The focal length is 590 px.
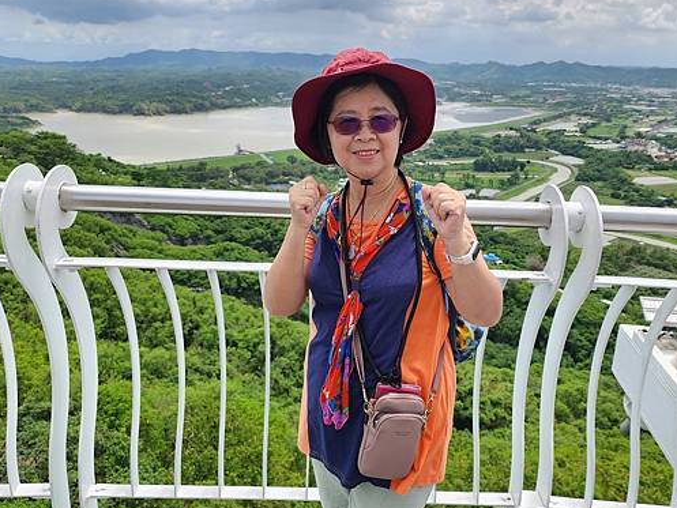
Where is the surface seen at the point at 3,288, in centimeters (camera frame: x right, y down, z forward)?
(-472, 48, 841)

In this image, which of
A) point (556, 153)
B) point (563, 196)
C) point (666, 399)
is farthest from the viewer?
point (556, 153)

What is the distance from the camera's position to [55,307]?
1769mm

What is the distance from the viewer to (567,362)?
2.83 metres

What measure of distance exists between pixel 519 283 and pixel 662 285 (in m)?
0.44

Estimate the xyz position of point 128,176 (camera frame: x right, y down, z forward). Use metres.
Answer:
(-7.58, -2.81, 21.30)

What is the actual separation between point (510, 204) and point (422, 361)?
563mm

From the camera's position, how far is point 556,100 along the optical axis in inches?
1660

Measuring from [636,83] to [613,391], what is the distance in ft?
170

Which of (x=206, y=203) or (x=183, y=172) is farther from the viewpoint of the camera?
(x=183, y=172)

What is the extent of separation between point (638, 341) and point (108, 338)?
27.9ft

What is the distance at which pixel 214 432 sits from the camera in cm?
932

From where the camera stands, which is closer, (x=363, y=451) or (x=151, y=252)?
(x=363, y=451)

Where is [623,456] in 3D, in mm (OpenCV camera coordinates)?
(4141, 2949, 8529)

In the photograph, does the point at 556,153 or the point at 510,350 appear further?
the point at 556,153

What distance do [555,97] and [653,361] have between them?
44.5 meters

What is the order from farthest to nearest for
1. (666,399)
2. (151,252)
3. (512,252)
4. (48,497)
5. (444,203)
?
(151,252) → (666,399) → (512,252) → (48,497) → (444,203)

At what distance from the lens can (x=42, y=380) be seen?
5.48 meters

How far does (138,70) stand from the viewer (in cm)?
6691

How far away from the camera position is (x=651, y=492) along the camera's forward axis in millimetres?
8396

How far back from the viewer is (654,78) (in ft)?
179

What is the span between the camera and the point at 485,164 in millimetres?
19450

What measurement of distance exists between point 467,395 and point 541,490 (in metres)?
6.83
